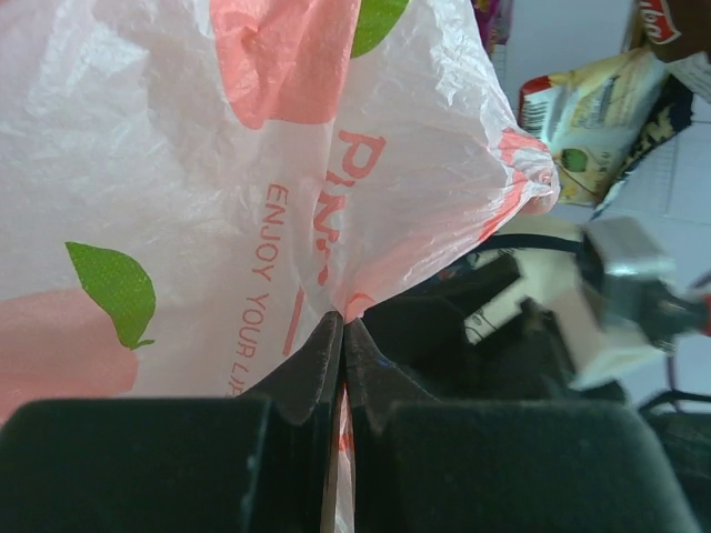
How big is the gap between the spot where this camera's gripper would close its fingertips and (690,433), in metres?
0.176

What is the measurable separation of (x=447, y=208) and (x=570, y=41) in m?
0.753

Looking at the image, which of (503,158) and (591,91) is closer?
(503,158)

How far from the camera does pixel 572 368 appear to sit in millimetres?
202

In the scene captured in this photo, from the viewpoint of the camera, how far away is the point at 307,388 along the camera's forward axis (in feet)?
0.275

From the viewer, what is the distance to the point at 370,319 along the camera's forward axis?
0.903 feet

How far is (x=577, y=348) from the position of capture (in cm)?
20.4

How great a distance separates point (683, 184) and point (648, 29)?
17.19 inches

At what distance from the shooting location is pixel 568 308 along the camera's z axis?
0.713ft

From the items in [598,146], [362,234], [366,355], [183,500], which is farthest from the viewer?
[598,146]

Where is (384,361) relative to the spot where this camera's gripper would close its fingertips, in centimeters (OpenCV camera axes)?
(1.0, 0.3, -4.8)

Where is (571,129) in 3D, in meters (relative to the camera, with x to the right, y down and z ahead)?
(0.225, -0.141, 0.432)

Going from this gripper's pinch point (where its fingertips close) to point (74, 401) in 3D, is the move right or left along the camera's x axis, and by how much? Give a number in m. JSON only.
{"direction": "left", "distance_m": 0.020}

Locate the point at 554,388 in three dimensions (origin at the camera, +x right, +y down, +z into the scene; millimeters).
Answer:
(90, 51, 187)

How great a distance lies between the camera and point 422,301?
10.27 inches

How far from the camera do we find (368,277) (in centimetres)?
15.4

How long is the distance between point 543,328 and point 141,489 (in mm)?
222

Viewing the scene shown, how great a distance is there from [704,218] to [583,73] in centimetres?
43.6

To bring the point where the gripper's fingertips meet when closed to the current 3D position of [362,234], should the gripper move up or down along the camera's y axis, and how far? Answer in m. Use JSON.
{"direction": "up", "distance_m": 0.032}

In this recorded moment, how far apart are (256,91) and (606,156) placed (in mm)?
409

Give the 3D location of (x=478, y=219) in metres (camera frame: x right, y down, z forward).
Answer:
(0.051, -0.020, 0.169)

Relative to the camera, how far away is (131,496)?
0.029 meters

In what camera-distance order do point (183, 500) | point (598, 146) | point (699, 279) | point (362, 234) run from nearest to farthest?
point (183, 500)
point (362, 234)
point (598, 146)
point (699, 279)

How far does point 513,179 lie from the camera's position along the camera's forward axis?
178mm

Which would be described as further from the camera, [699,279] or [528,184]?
[699,279]

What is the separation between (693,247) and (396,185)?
690mm
